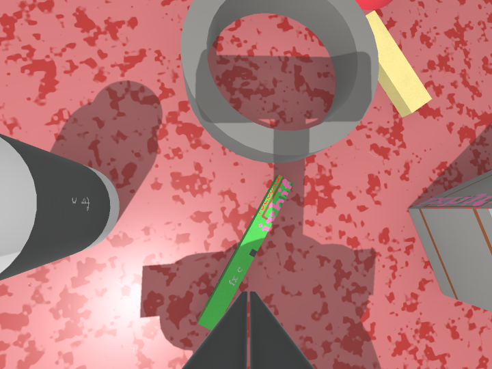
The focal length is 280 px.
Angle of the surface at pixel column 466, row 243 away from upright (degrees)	0
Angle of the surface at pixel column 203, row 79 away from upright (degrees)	90
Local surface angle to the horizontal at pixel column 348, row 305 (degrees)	0
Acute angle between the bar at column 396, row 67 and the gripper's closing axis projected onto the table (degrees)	56
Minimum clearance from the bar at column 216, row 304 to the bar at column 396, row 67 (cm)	8
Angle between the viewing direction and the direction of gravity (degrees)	10
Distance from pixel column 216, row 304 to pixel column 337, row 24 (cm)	16
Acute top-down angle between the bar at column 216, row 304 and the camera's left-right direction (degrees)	61
